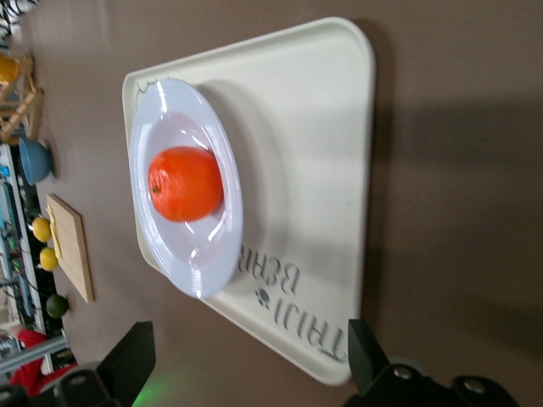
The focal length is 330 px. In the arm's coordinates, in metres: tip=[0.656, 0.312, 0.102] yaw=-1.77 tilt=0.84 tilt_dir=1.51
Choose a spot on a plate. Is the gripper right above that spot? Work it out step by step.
Plate: at (195, 253)
Where the gripper would land: (359, 269)
Error right in the picture ≈ -0.197 m
Error up in the picture ≈ -0.038 m (as if seen from straight overhead; perspective puts the point's pixel above the landing spot)
Picture right, in the arm's axes = (cos(yaw), sin(yaw)) = (cos(-1.77), sin(-1.77)) = (-0.198, -0.980)
Picture up, in the arm's axes = (-sin(yaw), cos(yaw)) = (0.980, -0.198)
Move = error right · picture right + error up · picture up = -0.197 · (-0.198, -0.980) + (-0.038) · (0.980, -0.198) = (0.002, 0.201) m
Target = tip + move = (0.656, 0.312) + (0.002, 0.201) = (0.658, 0.513) m
Length of the move = √(0.002² + 0.201²) = 0.201 m
Lined up (within 0.02 m)? 0.201 ≥ 0.02, so no
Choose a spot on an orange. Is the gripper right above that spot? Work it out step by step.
Orange: at (183, 180)
Where the gripper would land: (359, 269)
Error right in the picture ≈ -0.148 m
Error up in the picture ≈ 0.054 m
Picture right, in the arm's axes = (cos(yaw), sin(yaw)) = (cos(-1.77), sin(-1.77)) = (-0.198, -0.980)
Picture up, in the arm's axes = (-sin(yaw), cos(yaw)) = (0.980, -0.198)
Move = error right · picture right + error up · picture up = -0.148 · (-0.198, -0.980) + 0.054 · (0.980, -0.198) = (0.082, 0.134) m
Target = tip + move = (0.656, 0.312) + (0.082, 0.134) = (0.738, 0.446) m
Length of the move = √(0.082² + 0.134²) = 0.157 m
Lined up (within 0.02 m)? 0.157 ≥ 0.02, so no
